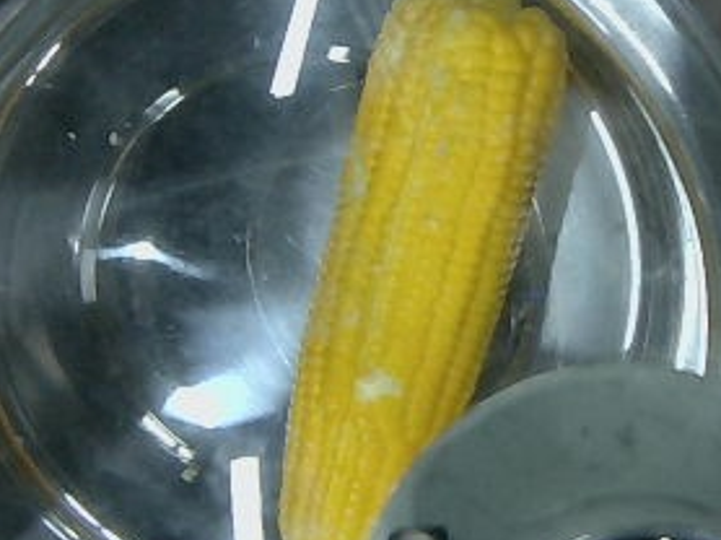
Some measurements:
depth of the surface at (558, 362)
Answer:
The surface at (558, 362) lies at roughly 34.8 cm from the camera.
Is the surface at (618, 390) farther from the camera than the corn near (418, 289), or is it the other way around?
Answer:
Of the surface at (618, 390) and the corn near (418, 289), the more remote from the camera is the corn near (418, 289).
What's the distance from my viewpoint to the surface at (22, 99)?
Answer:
The surface at (22, 99) has a depth from the camera of 27.6 cm.
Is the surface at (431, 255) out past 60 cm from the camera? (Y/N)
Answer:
N
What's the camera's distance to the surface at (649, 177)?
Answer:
In this image, the depth of the surface at (649, 177) is roughly 28.5 cm.
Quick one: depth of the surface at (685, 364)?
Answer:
Relative to the camera, the surface at (685, 364) sits at a depth of 29.5 cm.
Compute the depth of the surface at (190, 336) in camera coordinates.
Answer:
The z-distance from the camera to the surface at (190, 336) is 33.7 cm.
